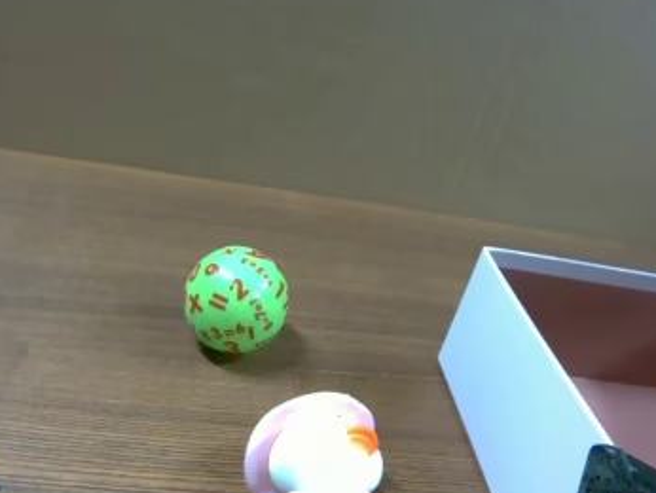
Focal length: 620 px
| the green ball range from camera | 0.352 m. |
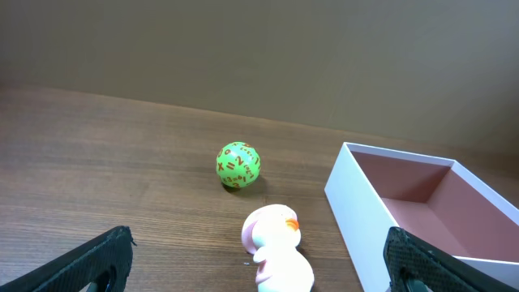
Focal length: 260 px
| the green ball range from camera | 0.352 m. |
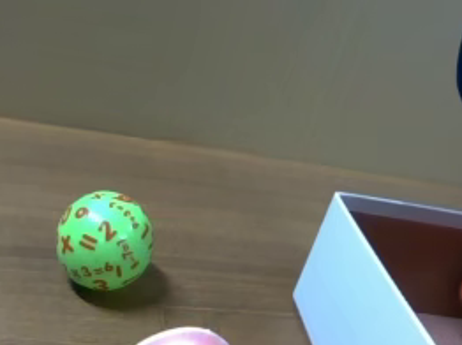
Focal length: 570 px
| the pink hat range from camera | 0.296 m. |
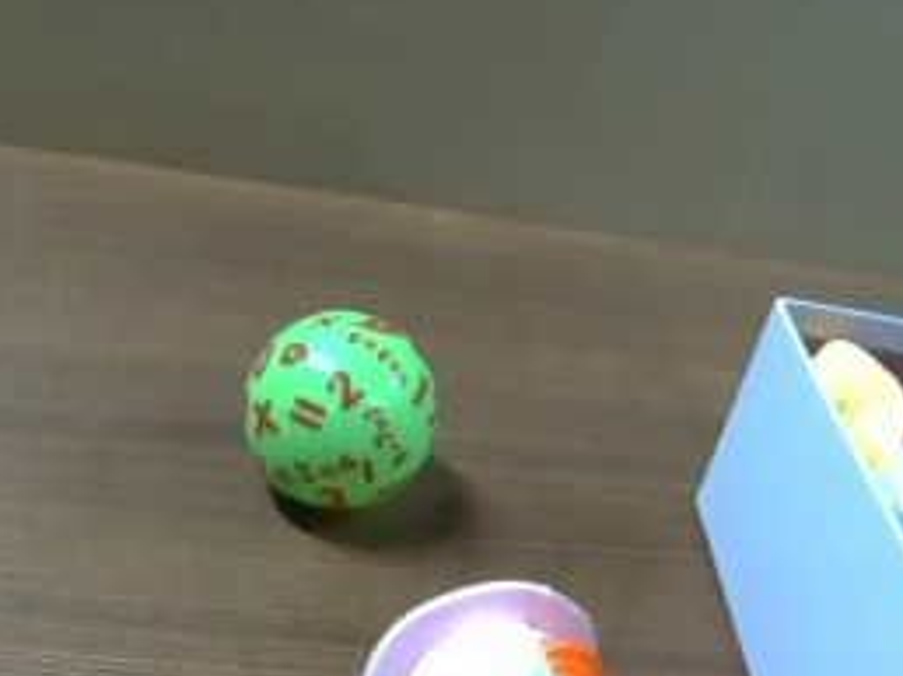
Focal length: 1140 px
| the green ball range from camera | 0.353 m. |
